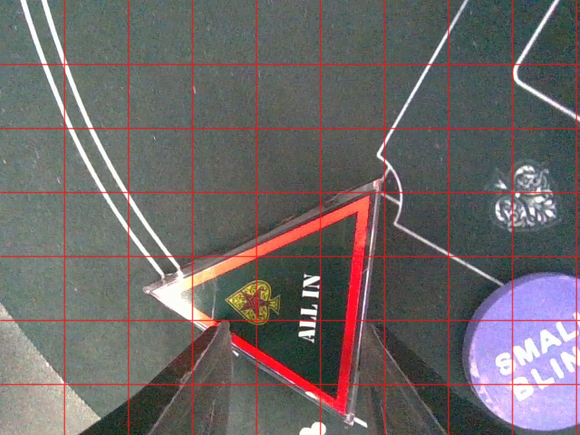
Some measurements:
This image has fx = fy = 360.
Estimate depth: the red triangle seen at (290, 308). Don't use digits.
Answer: nine centimetres
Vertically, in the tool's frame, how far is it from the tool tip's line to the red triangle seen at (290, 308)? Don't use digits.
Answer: one centimetre up
